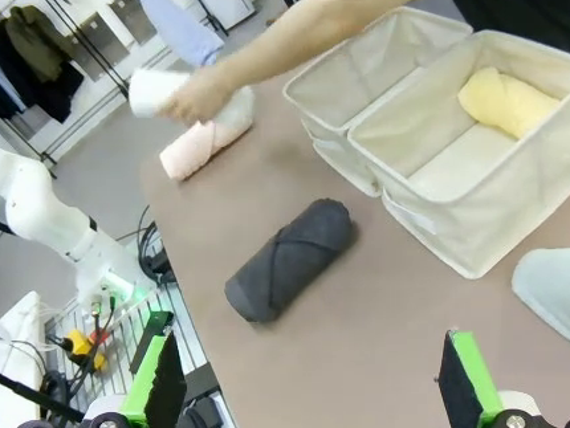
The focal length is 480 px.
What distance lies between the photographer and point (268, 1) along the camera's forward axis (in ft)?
13.928

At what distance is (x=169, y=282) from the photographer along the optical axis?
110.0cm

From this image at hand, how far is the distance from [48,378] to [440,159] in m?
1.011

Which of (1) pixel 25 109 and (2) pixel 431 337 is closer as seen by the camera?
(2) pixel 431 337

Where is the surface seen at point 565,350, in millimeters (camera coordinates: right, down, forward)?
(302, 148, 445)

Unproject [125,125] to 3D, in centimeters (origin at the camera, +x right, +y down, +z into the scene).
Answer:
(-139.1, -76.9, 398.6)

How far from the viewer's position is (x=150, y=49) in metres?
4.266

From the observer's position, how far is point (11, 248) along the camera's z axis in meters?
3.848

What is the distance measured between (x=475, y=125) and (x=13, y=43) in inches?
159.87

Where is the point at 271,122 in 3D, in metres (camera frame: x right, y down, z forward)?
(-0.031, -0.200, 1.039)

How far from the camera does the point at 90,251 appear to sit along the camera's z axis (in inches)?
41.52

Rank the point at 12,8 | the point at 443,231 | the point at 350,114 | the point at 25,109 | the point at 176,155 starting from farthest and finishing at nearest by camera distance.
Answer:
the point at 25,109 → the point at 12,8 → the point at 176,155 → the point at 350,114 → the point at 443,231

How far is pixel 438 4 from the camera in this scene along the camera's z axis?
2.785 metres

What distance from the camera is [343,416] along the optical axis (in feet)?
1.755

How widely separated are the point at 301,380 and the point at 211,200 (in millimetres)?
469

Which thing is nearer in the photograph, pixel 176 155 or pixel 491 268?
pixel 491 268

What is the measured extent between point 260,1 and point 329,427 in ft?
14.722

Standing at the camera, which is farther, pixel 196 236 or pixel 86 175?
pixel 86 175

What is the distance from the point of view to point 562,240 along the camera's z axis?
1.725ft

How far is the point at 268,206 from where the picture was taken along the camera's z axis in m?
0.857

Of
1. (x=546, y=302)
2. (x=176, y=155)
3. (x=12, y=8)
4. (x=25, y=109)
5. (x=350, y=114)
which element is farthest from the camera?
(x=25, y=109)

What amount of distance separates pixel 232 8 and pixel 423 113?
155.22 inches

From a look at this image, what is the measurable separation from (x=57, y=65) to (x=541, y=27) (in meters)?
4.115
